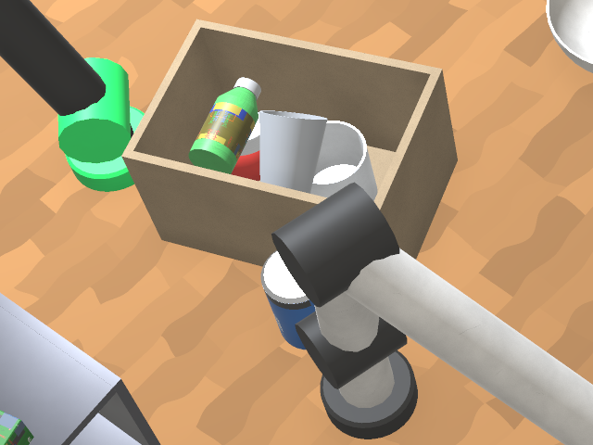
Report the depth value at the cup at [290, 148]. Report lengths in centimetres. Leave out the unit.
164
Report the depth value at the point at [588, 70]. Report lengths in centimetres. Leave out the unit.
177
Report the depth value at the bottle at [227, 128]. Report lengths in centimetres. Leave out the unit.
169
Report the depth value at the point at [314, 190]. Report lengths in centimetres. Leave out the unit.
171
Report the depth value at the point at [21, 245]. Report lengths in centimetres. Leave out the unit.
184
